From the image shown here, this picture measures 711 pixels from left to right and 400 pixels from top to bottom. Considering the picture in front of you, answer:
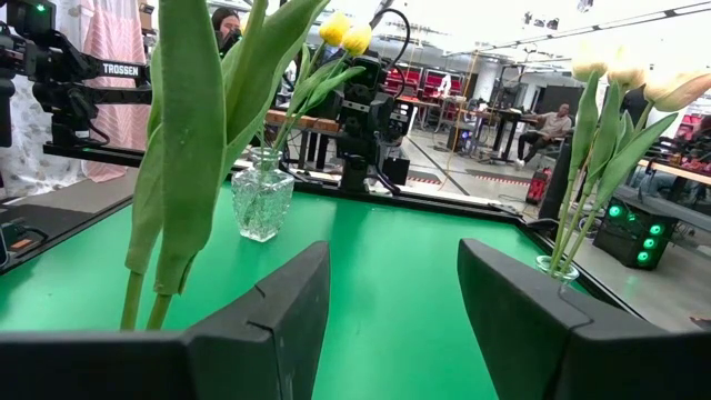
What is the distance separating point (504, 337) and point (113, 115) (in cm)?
346.3

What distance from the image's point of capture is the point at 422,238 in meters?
0.664

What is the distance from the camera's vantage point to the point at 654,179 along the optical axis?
132.74 inches

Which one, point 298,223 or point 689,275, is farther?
point 689,275

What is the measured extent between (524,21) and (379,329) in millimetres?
5714

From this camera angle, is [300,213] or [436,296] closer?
[436,296]

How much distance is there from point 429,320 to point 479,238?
12.87 inches

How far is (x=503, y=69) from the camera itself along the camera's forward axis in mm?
5151

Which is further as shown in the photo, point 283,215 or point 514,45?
point 514,45

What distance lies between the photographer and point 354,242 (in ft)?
1.963

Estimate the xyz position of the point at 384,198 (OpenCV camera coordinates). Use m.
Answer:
(0.068, -0.001, 0.819)

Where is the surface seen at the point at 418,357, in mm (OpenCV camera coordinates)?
(63, 158, 358)

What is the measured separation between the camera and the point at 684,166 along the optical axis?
9.156ft

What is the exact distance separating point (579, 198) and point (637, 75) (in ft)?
0.415

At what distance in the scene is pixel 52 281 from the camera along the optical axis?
1.301ft

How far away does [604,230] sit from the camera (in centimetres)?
349.8

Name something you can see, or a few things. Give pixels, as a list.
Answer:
- person [551,120]

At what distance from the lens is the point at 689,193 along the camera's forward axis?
327.3 centimetres
